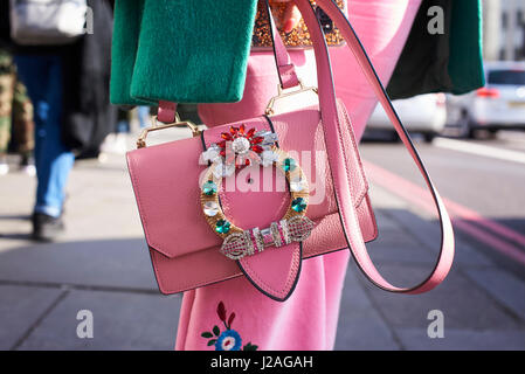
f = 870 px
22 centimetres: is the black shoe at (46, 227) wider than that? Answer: no
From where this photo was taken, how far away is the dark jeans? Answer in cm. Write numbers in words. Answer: four hundred nine centimetres
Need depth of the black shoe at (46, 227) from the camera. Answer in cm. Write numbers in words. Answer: four hundred seventeen centimetres
